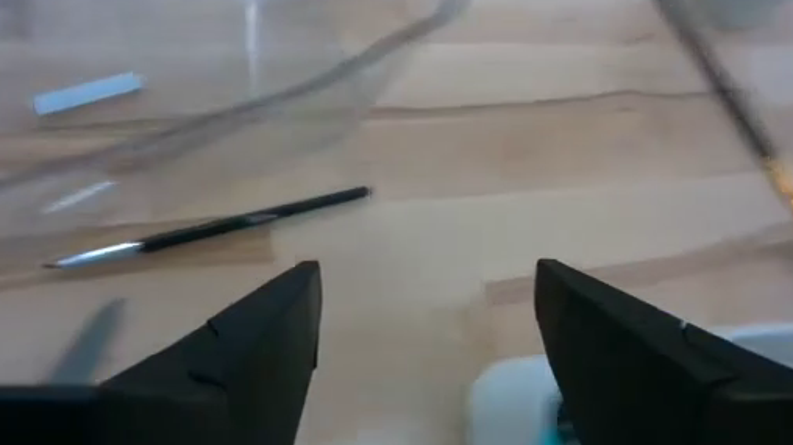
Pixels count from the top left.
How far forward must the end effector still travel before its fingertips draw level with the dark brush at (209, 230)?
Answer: 10.2 cm.
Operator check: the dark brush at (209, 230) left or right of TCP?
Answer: Left.
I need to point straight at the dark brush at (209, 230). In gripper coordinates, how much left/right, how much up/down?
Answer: Left 8.7 cm, down 3.4 cm.
